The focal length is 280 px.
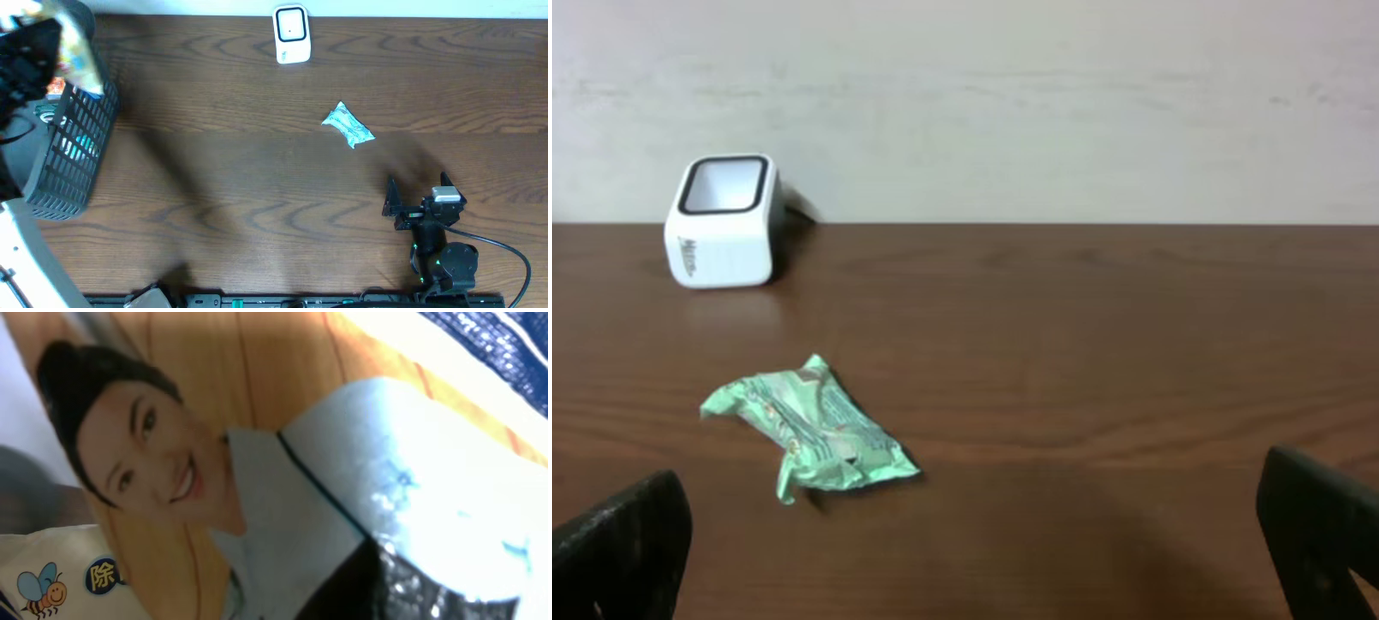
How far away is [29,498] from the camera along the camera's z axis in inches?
11.04

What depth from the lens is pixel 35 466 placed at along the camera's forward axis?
0.288 m

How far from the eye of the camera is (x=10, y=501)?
0.281m
